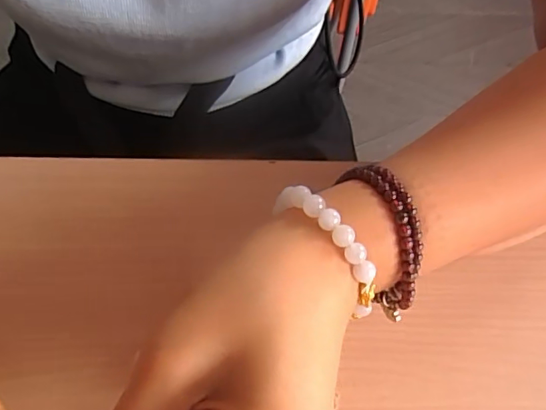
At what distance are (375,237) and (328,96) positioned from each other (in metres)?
0.387

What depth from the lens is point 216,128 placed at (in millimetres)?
445

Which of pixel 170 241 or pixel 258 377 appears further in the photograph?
pixel 170 241

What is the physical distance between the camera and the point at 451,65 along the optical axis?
1281mm

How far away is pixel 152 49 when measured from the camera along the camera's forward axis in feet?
1.018

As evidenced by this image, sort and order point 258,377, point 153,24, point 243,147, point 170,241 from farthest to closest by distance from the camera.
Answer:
point 243,147 → point 153,24 → point 170,241 → point 258,377

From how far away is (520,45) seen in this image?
129.5cm

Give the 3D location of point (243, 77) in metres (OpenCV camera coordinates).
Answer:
(-0.025, -0.103, 0.415)

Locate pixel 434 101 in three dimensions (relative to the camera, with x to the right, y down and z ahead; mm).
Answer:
(374, -237, 1201)

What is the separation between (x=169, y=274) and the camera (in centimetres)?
23.0

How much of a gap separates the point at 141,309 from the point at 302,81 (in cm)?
32.7

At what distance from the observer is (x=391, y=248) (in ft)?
0.553

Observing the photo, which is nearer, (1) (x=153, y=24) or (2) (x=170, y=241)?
(2) (x=170, y=241)

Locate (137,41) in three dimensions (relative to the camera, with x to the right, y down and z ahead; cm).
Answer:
(-8.0, -9.5, 29.4)

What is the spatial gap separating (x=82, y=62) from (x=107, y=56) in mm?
41

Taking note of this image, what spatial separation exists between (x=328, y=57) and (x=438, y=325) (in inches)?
14.44

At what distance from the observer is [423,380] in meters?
0.219

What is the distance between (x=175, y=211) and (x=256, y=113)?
0.804 ft

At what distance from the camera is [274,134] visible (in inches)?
18.63

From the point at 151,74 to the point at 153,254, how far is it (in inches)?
6.99

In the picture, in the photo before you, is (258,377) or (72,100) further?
(72,100)

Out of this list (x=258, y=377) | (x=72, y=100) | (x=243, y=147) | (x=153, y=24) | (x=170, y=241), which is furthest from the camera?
(x=243, y=147)

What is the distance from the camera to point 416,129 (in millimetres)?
1162
